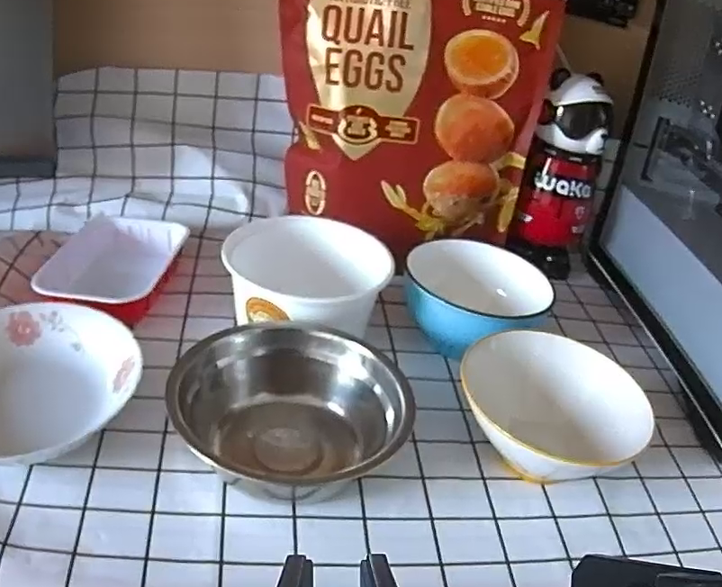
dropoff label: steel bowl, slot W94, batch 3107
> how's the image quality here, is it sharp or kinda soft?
it's a little soft and grainy, but the main objects are still easy to make out.
> From the camera, how far is the spot at pixel column 127, row 492? Use cm. Answer in JSON.
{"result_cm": 43.3}
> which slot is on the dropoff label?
the label says slot W94.
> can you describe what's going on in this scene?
several empty bowls and containers are set out on a white cloth with a dark grid pattern. behind them stand a big red quail eggs bag and a panda-shaped container. the tips of a dark gripper poke in at the bottom edge.
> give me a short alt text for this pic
empty bowls and containers on a checked tablecloth
> From this vantage point, how far off is the steel bowl located at column 292, row 413? Use cm. Answer in JSON.
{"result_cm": 52.4}
